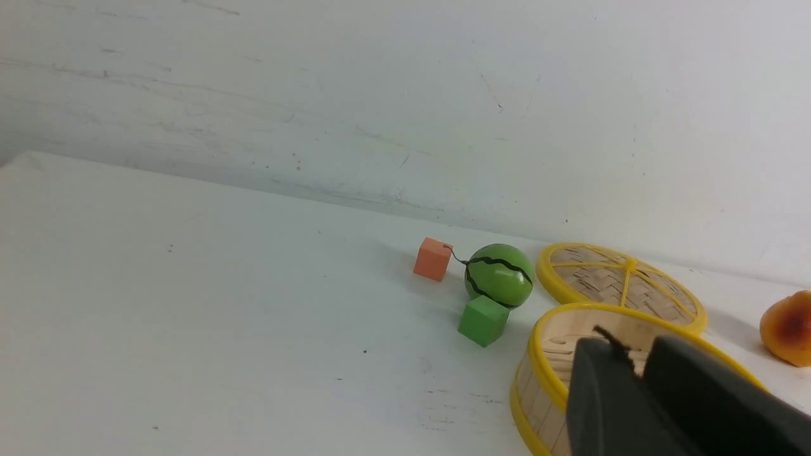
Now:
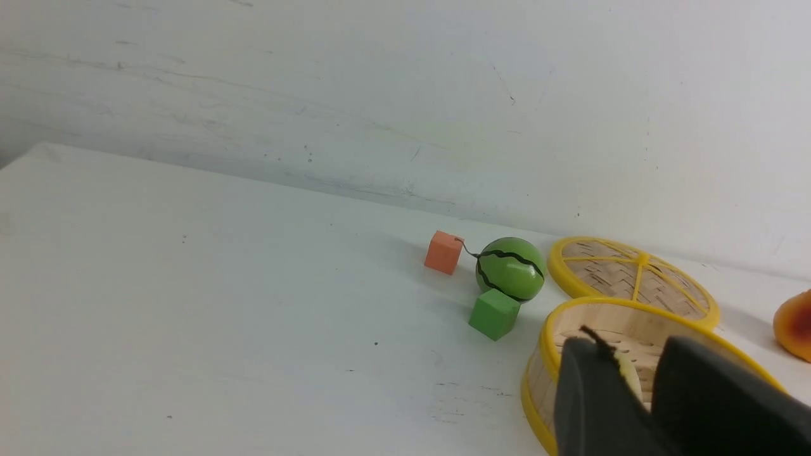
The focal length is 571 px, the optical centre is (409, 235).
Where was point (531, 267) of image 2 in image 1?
[519, 273]
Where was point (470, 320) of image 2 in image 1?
[459, 326]
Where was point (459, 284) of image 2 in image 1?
[448, 290]
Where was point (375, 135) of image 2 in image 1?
[363, 142]
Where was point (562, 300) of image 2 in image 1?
[551, 306]
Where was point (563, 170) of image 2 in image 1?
[551, 176]
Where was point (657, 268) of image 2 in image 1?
[645, 274]
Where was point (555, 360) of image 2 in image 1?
[544, 366]
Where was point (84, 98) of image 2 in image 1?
[70, 106]
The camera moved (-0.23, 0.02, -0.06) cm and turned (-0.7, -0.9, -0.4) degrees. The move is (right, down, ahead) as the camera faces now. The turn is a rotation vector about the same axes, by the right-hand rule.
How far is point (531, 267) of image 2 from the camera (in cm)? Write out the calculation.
Match in image 1: (519, 273)
Lens distortion: small
With the camera's turn undone = (519, 273) rotated by (0.7, 0.9, 0.4) degrees = (528, 267)
Shift in x = 528 - 531 = -3 px, too small to triangulate
Depth ≈ 60.4 cm
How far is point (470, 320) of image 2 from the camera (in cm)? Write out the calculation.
Match in image 1: (459, 326)
Lens distortion: small
With the camera's turn undone = (459, 326) rotated by (0.7, 0.9, 0.4) degrees = (467, 319)
Shift in x = 467 - 470 = -3 px, too small to triangulate
Depth ≈ 58.9 cm
